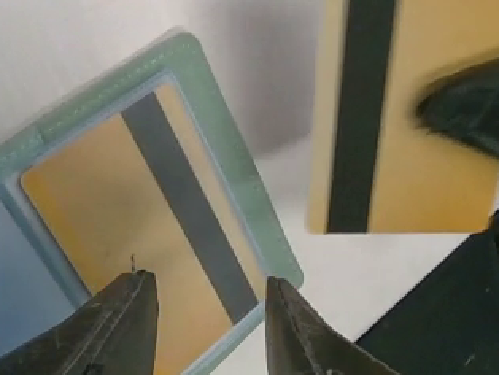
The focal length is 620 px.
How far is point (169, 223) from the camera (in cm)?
19.9
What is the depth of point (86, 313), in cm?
11.2
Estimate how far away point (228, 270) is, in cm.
21.6
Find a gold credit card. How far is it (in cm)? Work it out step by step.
Location: (131, 197)
Edge pixels: (87, 284), (224, 192)
Apparent size = sqrt((224 - 87)**2 + (284 - 192)**2) = 165 px
Actual size ~ 5.5 cm
Distance from the camera = focal length * actual size / apparent size = 620 * 5.5 / 165 = 20.7 cm
